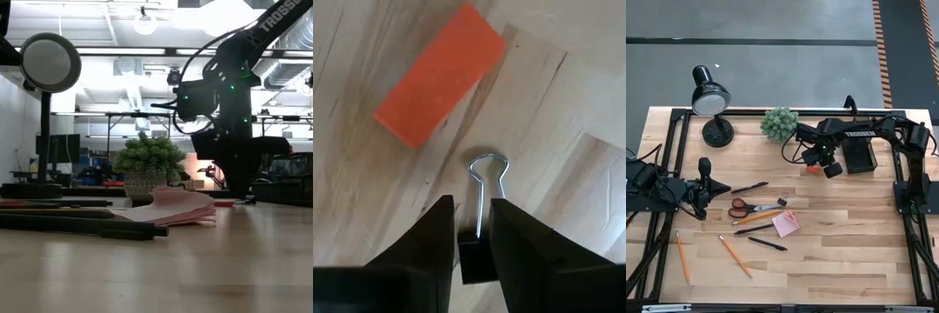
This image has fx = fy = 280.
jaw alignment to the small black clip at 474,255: Right by 0.0 inches, down by 0.9 inches.
